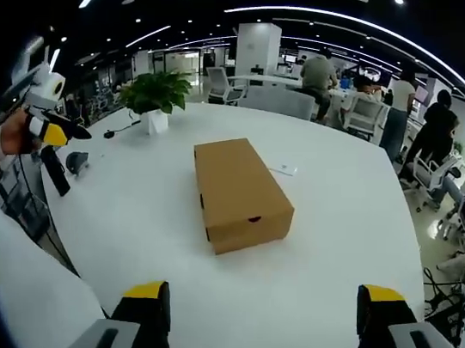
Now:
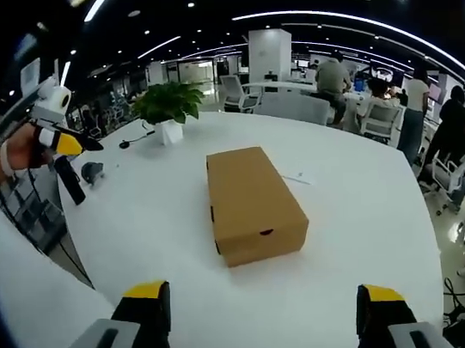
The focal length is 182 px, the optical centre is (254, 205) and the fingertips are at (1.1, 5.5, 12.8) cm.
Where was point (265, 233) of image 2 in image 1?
[253, 220]
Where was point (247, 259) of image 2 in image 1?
[234, 246]
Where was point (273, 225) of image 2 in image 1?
[261, 212]
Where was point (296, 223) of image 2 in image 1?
[282, 211]
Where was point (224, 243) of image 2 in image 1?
[214, 230]
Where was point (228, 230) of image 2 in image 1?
[218, 217]
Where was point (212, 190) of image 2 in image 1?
[200, 179]
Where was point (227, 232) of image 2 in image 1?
[217, 219]
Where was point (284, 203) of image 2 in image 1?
[270, 192]
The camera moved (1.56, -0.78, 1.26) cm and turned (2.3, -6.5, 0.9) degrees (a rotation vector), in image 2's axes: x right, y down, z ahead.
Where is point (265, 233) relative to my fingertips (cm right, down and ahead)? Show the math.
In image 1: (253, 220)
Lens distortion: small
Corrected for the turn = (253, 220) rotated by (-2.3, 6.5, -0.9) degrees = (274, 227)
Shift in x = 274 - 265 = 9 px, too small to triangulate
Depth by eye ≈ 28.6 cm
Right of the camera = (x - centre x) · depth / focal length = (265 - 254) · 28.6 / 182 = 1.7 cm
Down from the camera = (y - centre y) · depth / focal length = (233 - 205) · 28.6 / 182 = 4.4 cm
From the fingertips = (right, down, depth) - fingertips = (1.7, 4.4, 28.6) - (1.1, 5.5, 12.8) = (0.6, -1.1, 15.8) cm
Would the fingertips close on that exact spot? no
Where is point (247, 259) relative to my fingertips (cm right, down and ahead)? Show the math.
In image 1: (234, 246)
Lens distortion: small
Corrected for the turn = (234, 246) rotated by (-2.3, 6.5, -0.9) degrees = (255, 254)
Shift in x = 255 - 247 = 8 px, too small to triangulate
Depth by eye ≈ 32.5 cm
Right of the camera ≈ -1.4 cm
Down from the camera ≈ 10.0 cm
From the fingertips = (right, down, depth) - fingertips = (-1.4, 10.0, 32.5) - (1.1, 5.5, 12.8) = (-2.5, 4.5, 19.7) cm
Would the fingertips close on that exact spot? no
